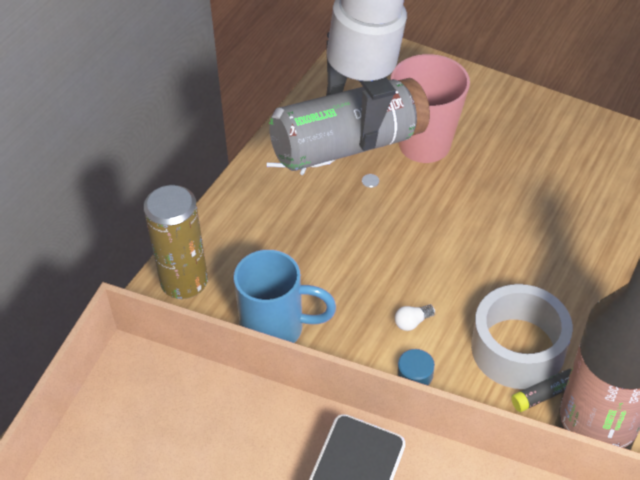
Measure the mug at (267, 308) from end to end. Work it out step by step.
Physical span ≈ 7.5 cm
Opposite edges: (249, 328), (299, 275)
Span in the image = √((299 - 249)² + (328 - 275)²) = 73 px
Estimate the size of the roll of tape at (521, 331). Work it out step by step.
Physical span ≈ 10.8 cm
Opposite edges: (511, 387), (531, 286)
Span in the image = √((531 - 511)² + (387 - 286)²) = 103 px
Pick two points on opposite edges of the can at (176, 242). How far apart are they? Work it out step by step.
Physical span ≈ 5.1 cm
Opposite edges: (152, 246), (201, 238)
Span in the image = √((201 - 152)² + (246 - 238)²) = 50 px
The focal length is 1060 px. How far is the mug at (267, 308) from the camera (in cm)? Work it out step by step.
Depth = focal length × physical span / span in the image = 1060 × 7.5 / 73 = 108.9 cm
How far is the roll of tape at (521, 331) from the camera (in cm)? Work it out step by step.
Depth = focal length × physical span / span in the image = 1060 × 10.8 / 103 = 111.1 cm
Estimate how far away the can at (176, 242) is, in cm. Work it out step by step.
Depth = focal length × physical span / span in the image = 1060 × 5.1 / 50 = 108.1 cm
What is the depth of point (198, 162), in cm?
176.7
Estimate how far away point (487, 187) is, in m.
1.262
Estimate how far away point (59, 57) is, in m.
1.321
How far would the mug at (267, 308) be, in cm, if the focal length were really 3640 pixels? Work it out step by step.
Depth = focal length × physical span / span in the image = 3640 × 7.5 / 73 = 374.0 cm
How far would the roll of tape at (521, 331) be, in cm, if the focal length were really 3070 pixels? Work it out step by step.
Depth = focal length × physical span / span in the image = 3070 × 10.8 / 103 = 321.9 cm
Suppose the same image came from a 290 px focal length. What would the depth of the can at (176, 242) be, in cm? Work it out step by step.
Depth = focal length × physical span / span in the image = 290 × 5.1 / 50 = 29.6 cm
